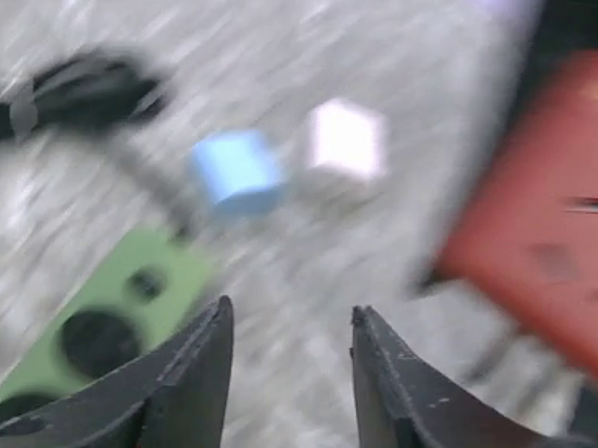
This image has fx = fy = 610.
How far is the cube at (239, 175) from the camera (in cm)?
35.6
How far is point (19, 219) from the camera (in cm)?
31.1
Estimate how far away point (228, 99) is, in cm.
42.2
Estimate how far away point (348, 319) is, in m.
0.356
